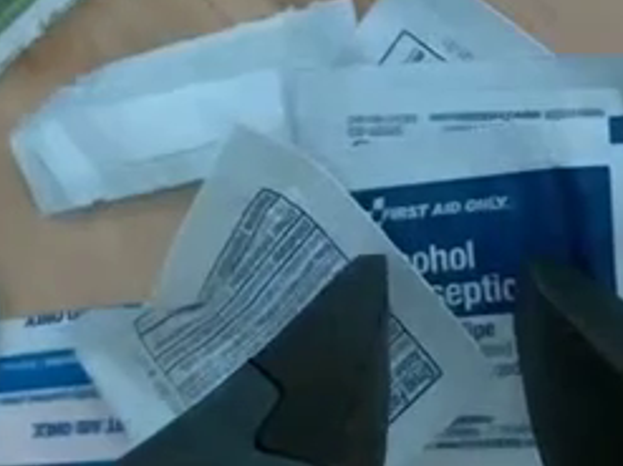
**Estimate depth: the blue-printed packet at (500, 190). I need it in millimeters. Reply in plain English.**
The blue-printed packet at (500, 190) appears at a camera distance of 111mm.

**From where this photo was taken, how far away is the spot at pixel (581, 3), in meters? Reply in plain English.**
The depth of the spot at pixel (581, 3) is 0.107m.

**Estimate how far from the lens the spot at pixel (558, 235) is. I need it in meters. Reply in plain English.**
The depth of the spot at pixel (558, 235) is 0.108m.

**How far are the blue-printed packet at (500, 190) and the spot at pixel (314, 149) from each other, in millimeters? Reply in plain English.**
The distance from the blue-printed packet at (500, 190) to the spot at pixel (314, 149) is 28mm.

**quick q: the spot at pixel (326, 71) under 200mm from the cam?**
Yes

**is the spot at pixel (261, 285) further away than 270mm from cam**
No

